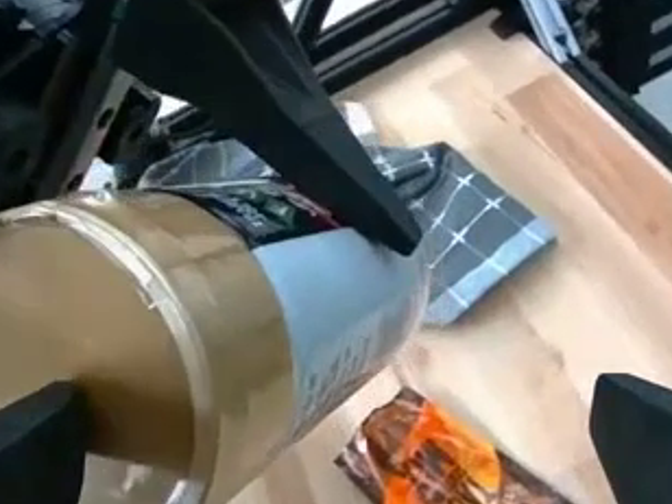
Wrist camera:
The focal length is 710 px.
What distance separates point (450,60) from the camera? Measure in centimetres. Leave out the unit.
67.7
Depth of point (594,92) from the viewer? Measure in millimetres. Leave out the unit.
596
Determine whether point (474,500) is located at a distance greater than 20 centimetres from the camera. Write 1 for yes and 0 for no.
1
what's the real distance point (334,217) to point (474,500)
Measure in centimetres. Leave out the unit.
32.5
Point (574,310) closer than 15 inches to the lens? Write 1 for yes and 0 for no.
0
